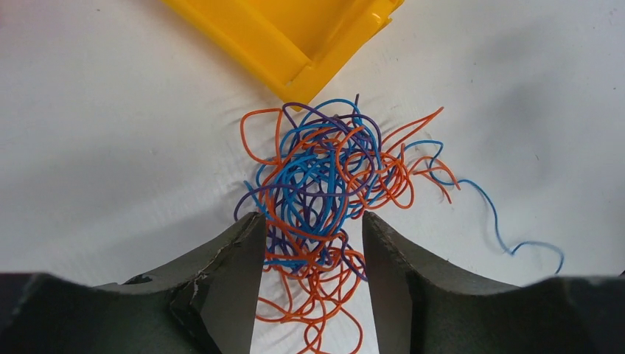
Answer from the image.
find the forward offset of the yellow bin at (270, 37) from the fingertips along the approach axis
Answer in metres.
Approx. 0.081 m
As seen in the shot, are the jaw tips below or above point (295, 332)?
Above
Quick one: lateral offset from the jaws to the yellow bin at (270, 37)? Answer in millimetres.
Left: 21 mm
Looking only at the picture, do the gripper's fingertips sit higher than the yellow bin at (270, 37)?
No
